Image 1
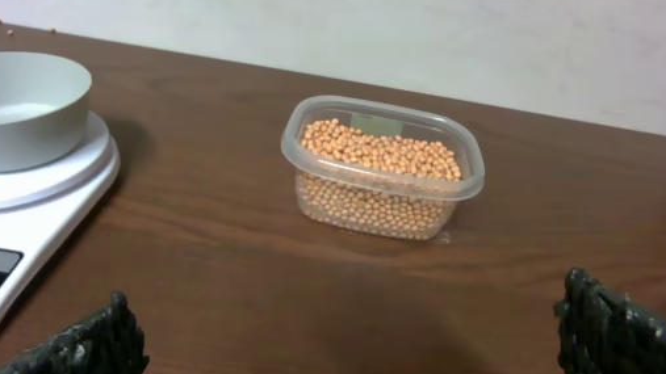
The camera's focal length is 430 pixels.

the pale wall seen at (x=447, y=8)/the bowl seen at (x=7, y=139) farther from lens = the pale wall
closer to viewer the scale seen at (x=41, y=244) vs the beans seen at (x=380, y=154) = the scale
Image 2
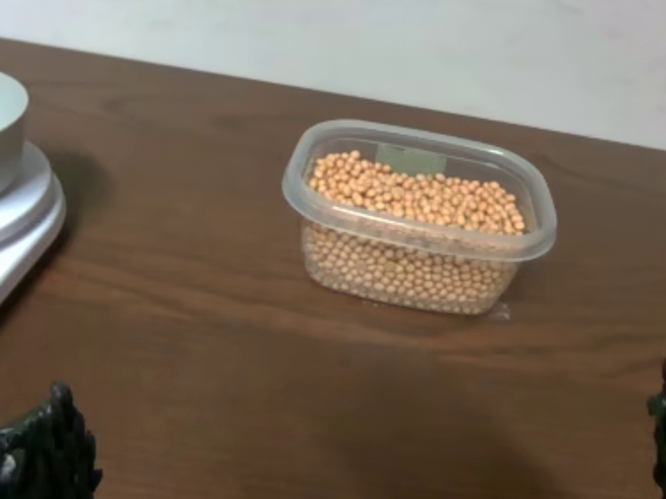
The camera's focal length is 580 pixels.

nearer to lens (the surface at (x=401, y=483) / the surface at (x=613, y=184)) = the surface at (x=401, y=483)
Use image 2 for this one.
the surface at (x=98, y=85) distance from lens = 0.55 meters
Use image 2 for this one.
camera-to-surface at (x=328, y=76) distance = 0.59 meters
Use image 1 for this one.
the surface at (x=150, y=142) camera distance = 0.42 meters
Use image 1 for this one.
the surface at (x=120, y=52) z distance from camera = 0.57 meters
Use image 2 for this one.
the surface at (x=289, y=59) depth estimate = 0.59 meters
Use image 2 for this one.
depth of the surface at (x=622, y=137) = 0.60 meters
